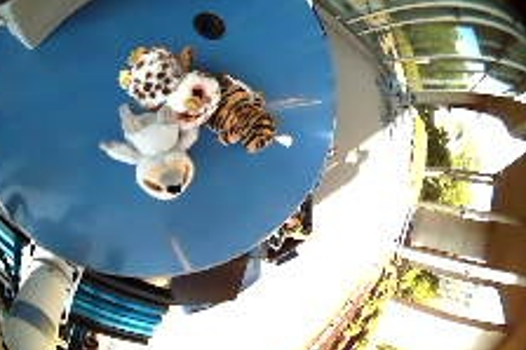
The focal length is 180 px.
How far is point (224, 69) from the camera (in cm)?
33.5
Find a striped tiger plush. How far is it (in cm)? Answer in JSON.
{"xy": [243, 118], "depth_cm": 30.4}
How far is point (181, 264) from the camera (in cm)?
33.5
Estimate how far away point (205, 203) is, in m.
0.354
